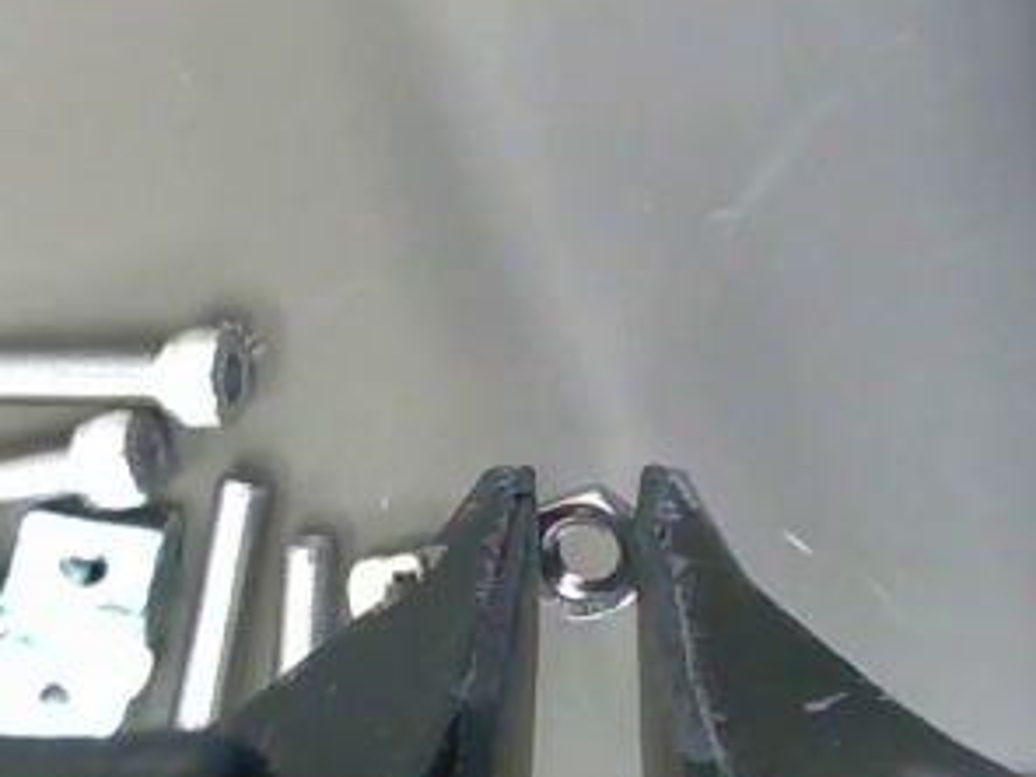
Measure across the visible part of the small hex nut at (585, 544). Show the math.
True size ≈ 1.4 cm
Opposite edges: (583, 491), (590, 617)
Size in pixels = sqrt((590 - 583)^2 + (617 - 491)^2) = 126 px
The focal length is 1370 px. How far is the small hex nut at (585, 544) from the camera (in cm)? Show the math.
Distance = focal length * true size / size in pixels = 1370 * 1.4 / 126 = 15.2 cm
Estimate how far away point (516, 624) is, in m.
0.104
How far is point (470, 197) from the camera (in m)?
0.177
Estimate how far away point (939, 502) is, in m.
0.177
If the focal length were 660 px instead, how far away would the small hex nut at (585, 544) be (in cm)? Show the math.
Distance = focal length * true size / size in pixels = 660 * 1.4 / 126 = 7.3 cm
